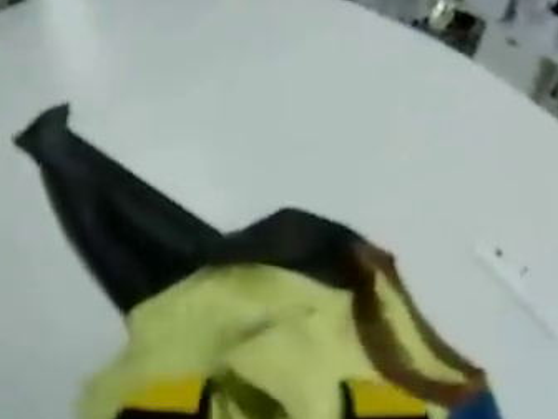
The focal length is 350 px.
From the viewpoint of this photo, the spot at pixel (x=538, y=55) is 1448 mm away.
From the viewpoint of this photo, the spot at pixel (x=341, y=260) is 263 mm away.
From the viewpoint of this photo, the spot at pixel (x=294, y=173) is 346 mm away.
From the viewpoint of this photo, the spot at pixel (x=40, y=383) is 174 mm away.
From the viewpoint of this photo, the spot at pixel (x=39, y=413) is 159 mm away.
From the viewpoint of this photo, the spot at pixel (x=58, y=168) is 295 mm away.
